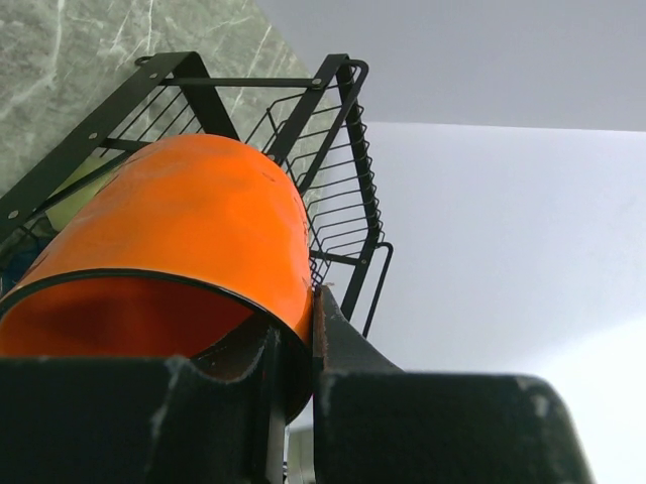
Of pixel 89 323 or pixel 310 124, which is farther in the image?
pixel 310 124

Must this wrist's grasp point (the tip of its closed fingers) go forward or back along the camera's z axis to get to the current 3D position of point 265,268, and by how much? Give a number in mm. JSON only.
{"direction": "back", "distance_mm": 42}

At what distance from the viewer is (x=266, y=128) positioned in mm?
698

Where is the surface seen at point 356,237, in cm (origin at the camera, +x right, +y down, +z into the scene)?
(8.6, -1.7, 96.9)

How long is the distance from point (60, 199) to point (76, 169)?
1.07 inches

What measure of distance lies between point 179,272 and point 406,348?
2.807 feet

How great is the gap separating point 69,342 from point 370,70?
2.460 ft

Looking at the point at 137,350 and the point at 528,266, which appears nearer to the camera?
the point at 137,350

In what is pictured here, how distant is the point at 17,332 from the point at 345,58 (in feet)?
1.07

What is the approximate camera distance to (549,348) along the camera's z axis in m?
0.79

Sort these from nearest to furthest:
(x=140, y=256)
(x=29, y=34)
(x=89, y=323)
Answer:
(x=140, y=256)
(x=89, y=323)
(x=29, y=34)

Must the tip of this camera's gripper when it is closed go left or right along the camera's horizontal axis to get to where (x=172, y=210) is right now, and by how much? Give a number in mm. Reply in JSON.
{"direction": "left", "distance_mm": 35}

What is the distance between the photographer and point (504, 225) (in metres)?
0.84

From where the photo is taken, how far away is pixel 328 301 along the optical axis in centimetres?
12.1

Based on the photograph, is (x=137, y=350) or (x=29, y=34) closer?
(x=137, y=350)

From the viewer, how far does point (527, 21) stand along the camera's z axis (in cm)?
55.2

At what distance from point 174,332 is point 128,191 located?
0.06 metres

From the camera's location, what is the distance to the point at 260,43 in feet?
2.11

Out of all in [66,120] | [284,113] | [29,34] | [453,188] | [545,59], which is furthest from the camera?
[453,188]

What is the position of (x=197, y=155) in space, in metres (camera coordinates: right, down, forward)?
(-0.043, -0.031, 0.135)

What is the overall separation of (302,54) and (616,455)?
967 mm

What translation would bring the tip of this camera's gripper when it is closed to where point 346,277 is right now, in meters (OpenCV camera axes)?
(0.067, 0.063, 0.810)

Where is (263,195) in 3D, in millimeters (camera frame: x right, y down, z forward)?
(-19, -17, 132)

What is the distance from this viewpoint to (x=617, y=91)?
2.209 feet

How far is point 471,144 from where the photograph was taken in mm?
890

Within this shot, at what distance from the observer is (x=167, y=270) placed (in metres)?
0.09

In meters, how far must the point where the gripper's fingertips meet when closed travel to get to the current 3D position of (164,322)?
0.06
